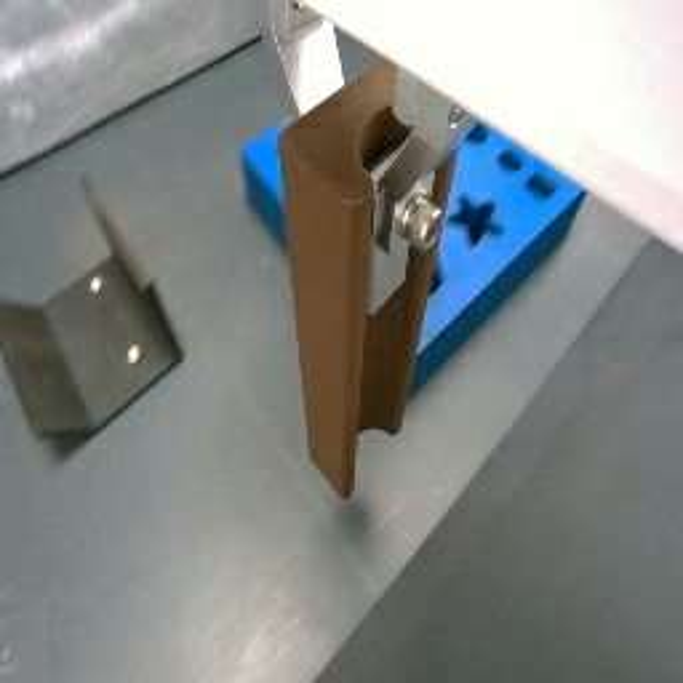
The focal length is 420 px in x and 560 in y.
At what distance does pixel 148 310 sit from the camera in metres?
0.364

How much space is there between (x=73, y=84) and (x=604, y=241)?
58.7cm

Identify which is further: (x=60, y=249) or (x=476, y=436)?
(x=60, y=249)

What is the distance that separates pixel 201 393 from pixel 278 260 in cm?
12.2

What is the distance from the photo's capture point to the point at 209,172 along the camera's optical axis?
454 millimetres

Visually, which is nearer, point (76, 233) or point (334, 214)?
point (334, 214)

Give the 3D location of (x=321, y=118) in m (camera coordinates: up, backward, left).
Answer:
(0.048, -0.118, 0.003)

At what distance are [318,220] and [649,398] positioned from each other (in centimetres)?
24.6

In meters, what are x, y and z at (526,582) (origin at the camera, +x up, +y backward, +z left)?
(-0.093, -0.212, -0.099)

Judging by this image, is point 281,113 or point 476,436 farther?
point 281,113

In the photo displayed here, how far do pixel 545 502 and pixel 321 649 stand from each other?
151 mm

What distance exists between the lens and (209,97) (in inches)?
20.34

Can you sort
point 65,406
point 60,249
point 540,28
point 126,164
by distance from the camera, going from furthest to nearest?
point 126,164 → point 60,249 → point 65,406 → point 540,28

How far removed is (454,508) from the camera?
0.922 feet

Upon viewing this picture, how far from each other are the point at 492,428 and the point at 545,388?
0.158 ft

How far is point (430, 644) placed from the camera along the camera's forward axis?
21.7 cm

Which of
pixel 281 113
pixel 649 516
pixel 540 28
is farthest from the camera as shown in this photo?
pixel 281 113

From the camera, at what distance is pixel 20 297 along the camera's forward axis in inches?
14.99

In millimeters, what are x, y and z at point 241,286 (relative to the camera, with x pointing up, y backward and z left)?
(38, -383, 85)

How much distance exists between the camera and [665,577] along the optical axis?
0.178m

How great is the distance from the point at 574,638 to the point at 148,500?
267 mm

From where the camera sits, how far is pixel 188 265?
396 millimetres

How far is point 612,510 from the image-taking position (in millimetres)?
214
